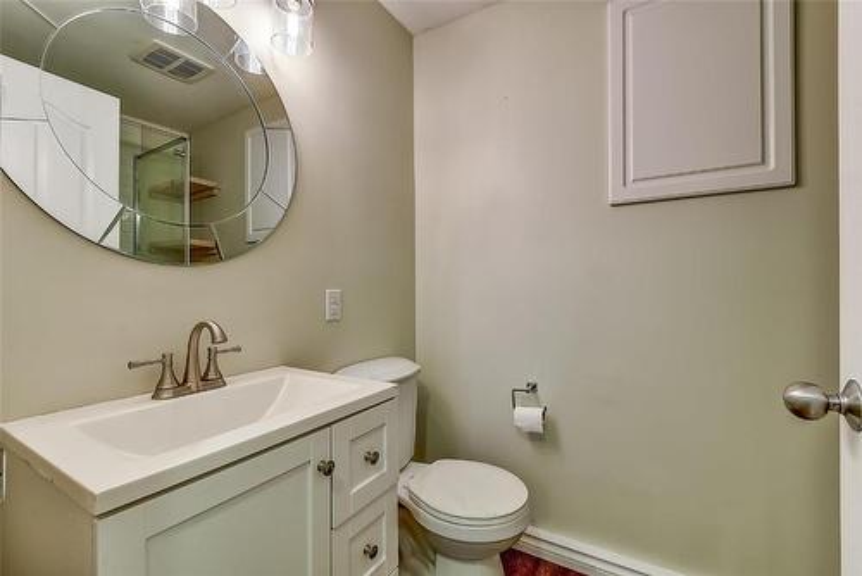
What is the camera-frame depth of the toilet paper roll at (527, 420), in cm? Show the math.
Edge pixels: (513, 420), (545, 420)
Real size parallel to the image plane ≈ 12.8 cm
Size in pixels = 545 - 513 = 32 px
Focal length ≈ 400 px
Depth = focal length · real size / size in pixels = 400 · 12.8 / 32 = 160.0 cm
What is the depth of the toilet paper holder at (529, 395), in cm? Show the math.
Edge pixels: (511, 407), (547, 407)
Real size parallel to the image plane ≈ 14.9 cm
Size in pixels = 547 - 511 = 36 px
Depth = focal length · real size / size in pixels = 400 · 14.9 / 36 = 165.6 cm
